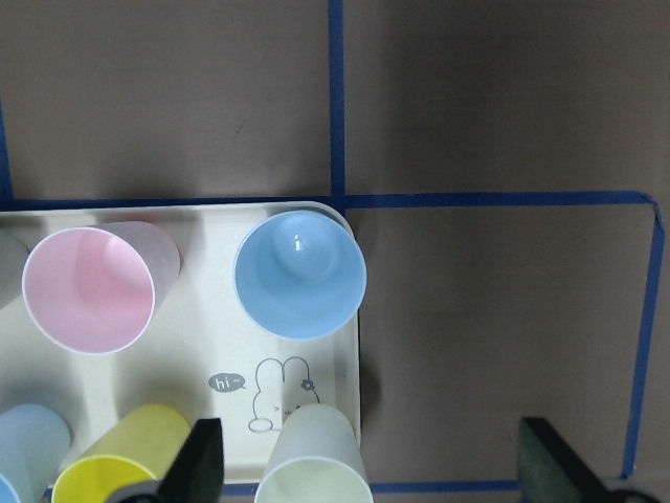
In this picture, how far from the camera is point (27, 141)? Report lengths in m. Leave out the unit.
0.344
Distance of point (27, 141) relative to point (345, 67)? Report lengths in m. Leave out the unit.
0.231
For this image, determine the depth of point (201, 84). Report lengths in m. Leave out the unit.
0.336
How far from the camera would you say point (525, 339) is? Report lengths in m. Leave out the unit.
0.379
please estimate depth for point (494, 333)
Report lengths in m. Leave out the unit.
0.378
